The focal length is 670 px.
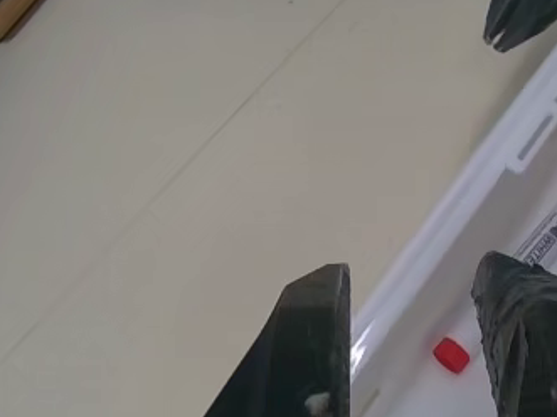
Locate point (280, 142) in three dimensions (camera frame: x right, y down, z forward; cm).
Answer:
(0.2, -3.6, 37.3)

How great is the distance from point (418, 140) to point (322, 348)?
0.275m

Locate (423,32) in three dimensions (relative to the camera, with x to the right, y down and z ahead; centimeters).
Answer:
(8.5, -10.3, 39.1)

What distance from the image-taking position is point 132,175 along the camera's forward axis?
40.0 cm

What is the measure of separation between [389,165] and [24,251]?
20.9cm

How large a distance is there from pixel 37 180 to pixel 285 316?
1.245 ft

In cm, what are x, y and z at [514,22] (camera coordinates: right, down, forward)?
(9.3, -7.4, 26.0)

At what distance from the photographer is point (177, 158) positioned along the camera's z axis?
395 mm

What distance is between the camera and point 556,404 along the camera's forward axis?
65 mm

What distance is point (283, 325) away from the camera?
79 mm

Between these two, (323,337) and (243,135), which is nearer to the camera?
(323,337)

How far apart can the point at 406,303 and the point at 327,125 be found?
14.2 cm

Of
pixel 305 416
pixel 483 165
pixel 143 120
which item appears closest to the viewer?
pixel 305 416

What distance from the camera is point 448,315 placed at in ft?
0.871

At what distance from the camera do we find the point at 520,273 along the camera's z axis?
9.0cm

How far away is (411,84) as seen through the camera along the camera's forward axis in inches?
14.37

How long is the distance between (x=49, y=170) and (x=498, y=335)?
38.6cm

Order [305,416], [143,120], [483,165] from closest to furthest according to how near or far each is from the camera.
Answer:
[305,416], [483,165], [143,120]

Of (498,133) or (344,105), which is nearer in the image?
(498,133)

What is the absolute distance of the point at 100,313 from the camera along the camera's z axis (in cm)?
34.4

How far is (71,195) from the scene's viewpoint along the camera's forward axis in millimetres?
409

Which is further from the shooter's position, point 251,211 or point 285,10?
point 285,10

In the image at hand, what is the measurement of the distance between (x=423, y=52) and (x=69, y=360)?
9.70 inches
